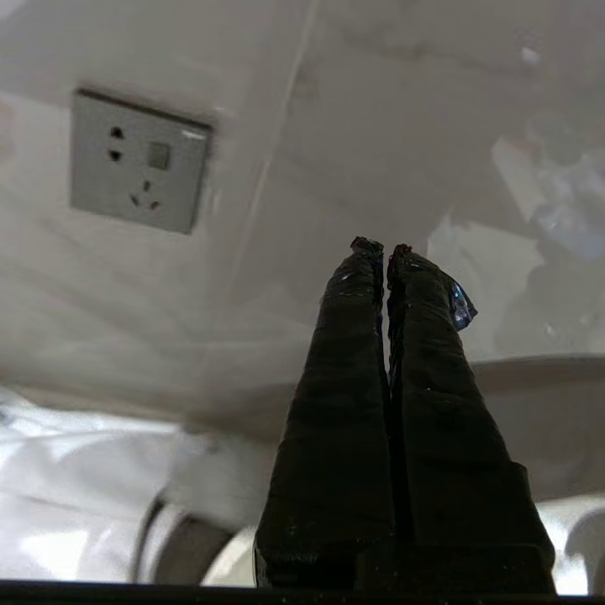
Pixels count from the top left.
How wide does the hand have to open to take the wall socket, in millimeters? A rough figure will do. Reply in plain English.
It's about 94 mm across.
